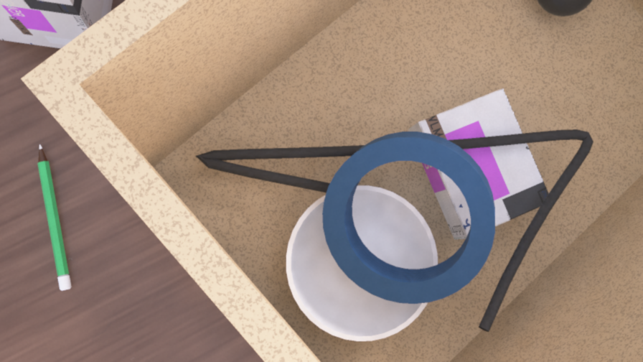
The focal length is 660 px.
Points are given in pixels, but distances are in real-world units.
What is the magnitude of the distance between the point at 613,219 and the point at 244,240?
0.255 meters

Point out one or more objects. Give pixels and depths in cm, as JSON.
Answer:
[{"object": "bowl", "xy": [332, 289], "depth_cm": 44.4}, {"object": "pencil", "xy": [53, 221], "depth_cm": 42.5}]

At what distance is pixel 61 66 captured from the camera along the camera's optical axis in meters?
0.228

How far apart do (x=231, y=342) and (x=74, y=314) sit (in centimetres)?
10.3

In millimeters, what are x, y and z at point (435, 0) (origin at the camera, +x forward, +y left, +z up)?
(482, -84, 132)

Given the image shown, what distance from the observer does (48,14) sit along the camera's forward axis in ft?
1.241

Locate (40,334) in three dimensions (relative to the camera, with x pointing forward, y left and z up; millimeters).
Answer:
(423, 181, -99)

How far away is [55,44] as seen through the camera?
1.435ft

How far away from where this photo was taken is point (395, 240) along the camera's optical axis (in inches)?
17.77

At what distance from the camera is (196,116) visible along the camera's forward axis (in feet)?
1.332

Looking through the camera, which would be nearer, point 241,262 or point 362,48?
point 241,262

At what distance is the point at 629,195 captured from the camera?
0.471 meters

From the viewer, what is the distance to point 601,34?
497 millimetres

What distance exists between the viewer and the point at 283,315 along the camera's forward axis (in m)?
0.442

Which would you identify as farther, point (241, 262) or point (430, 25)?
point (430, 25)

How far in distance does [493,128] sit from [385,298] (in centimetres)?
13.8

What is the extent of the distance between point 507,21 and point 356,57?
0.389 feet
